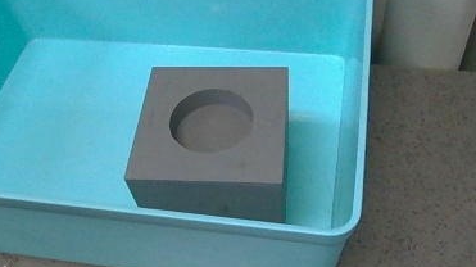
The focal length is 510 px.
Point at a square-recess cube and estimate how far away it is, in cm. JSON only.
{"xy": [212, 125], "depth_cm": 31.7}
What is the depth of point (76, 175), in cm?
39.0
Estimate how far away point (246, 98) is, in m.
0.314
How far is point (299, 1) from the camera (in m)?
0.403
